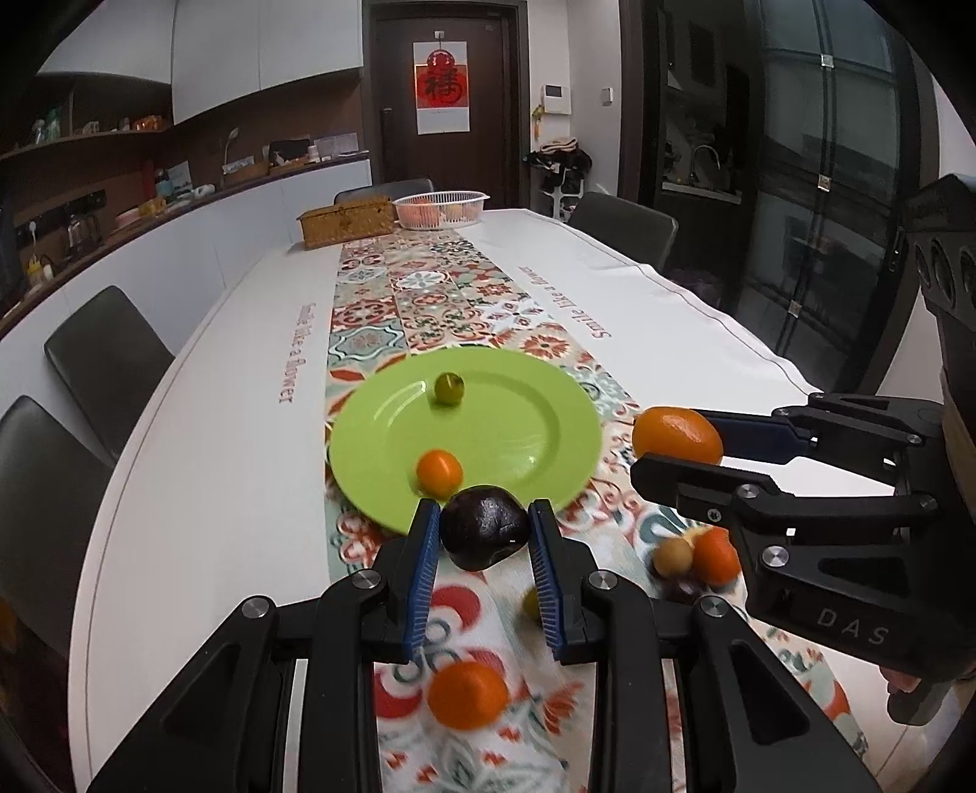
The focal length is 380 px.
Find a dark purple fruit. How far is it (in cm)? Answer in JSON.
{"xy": [482, 521], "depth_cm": 11.0}
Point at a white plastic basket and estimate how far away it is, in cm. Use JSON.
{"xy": [445, 207], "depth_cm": 88.2}
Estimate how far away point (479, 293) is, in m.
0.54
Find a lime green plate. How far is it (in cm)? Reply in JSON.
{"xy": [523, 430], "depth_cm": 30.9}
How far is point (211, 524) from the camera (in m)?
0.24
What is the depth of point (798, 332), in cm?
100.1
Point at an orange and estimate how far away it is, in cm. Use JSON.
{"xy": [465, 695], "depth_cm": 13.8}
